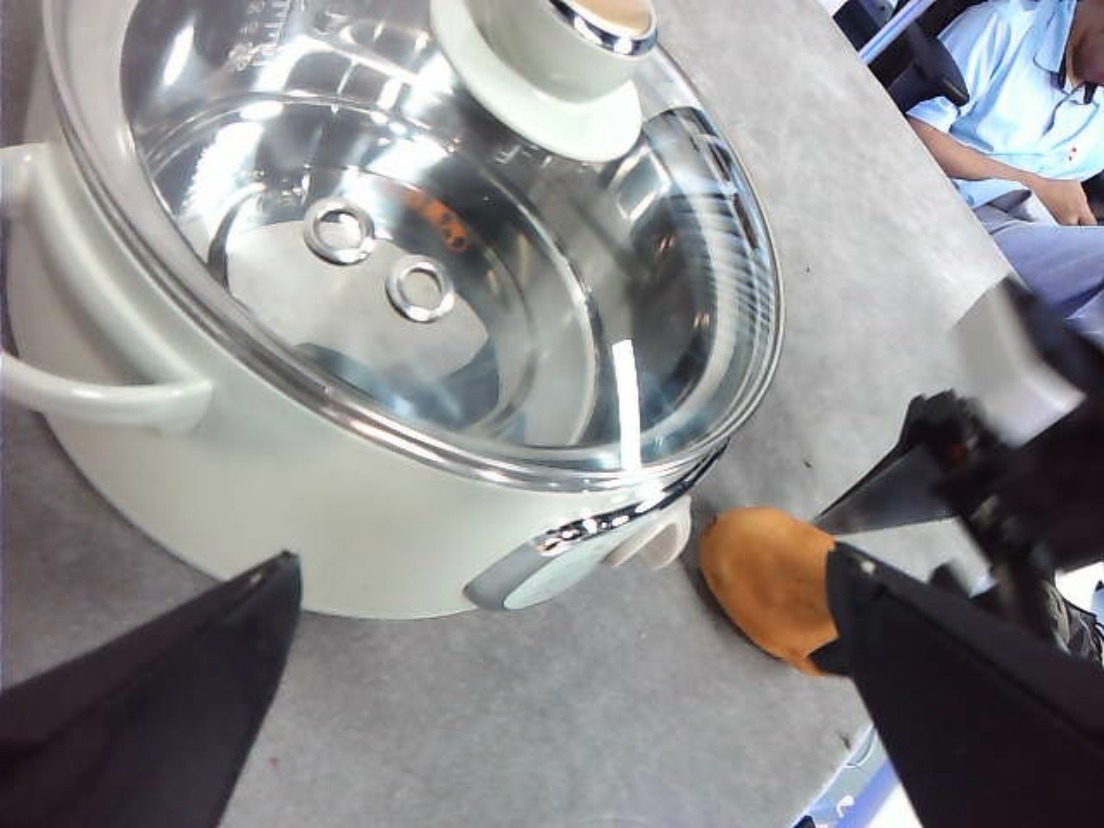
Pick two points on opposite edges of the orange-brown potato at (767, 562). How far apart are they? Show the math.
Physical size ≈ 7.0 cm
Endpoints: (767, 508), (767, 652)
Apparent size = 652 - 508 = 144 px
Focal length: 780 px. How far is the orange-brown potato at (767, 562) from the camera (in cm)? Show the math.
Depth = focal length · physical size / apparent size = 780 · 7.0 / 144 = 37.9 cm
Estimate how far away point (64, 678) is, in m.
0.09
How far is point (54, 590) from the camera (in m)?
0.25
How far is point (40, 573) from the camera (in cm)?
25.2
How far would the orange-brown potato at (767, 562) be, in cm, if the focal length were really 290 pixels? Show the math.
Depth = focal length · physical size / apparent size = 290 · 7.0 / 144 = 14.1 cm
